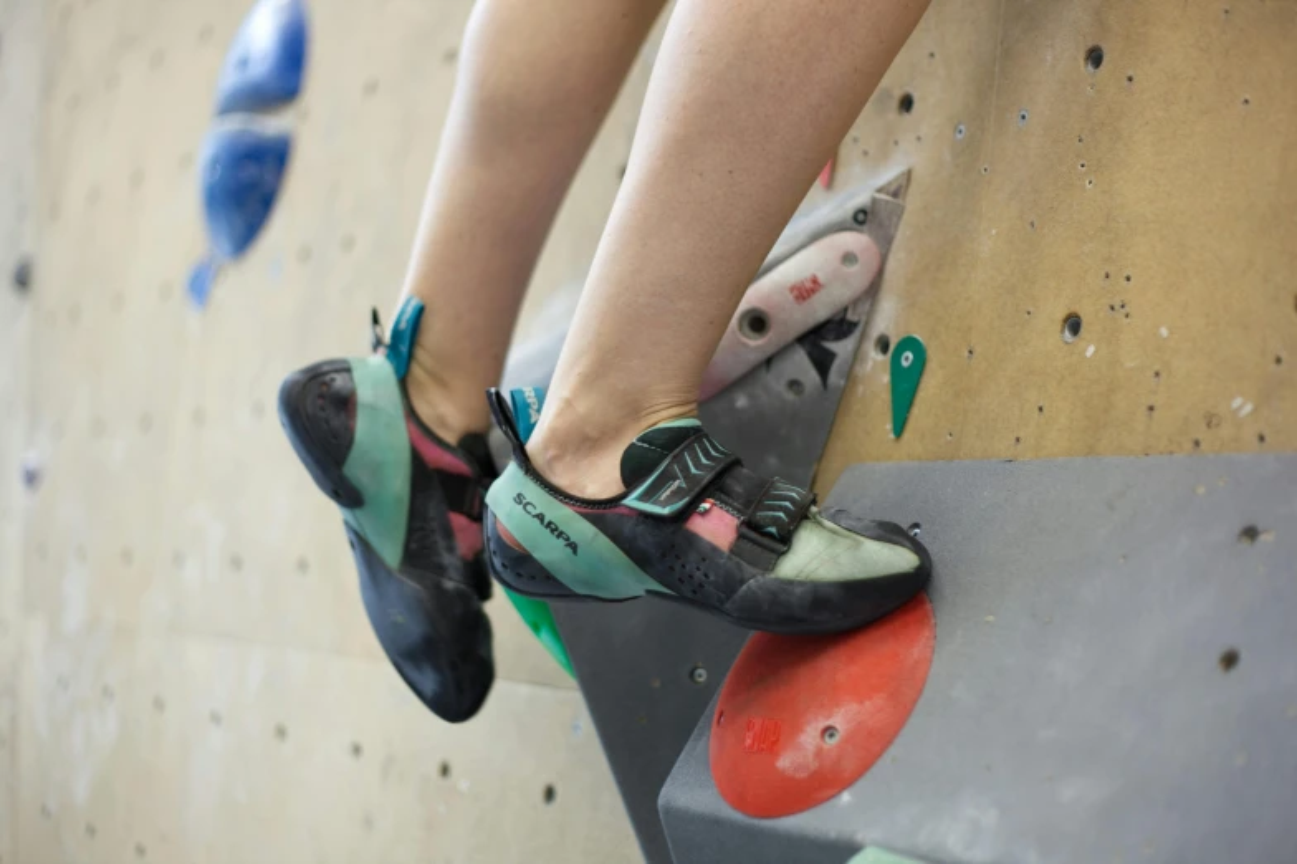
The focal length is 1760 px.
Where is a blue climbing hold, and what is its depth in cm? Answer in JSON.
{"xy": [240, 182], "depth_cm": 169.6}
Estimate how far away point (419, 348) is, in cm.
107.3
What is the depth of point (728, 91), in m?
0.870
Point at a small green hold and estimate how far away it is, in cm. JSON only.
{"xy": [905, 379], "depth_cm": 104.5}
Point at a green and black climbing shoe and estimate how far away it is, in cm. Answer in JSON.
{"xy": [697, 537], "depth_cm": 89.0}
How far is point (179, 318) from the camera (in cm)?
179.7
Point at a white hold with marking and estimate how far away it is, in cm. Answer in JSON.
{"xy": [793, 303], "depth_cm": 106.9}
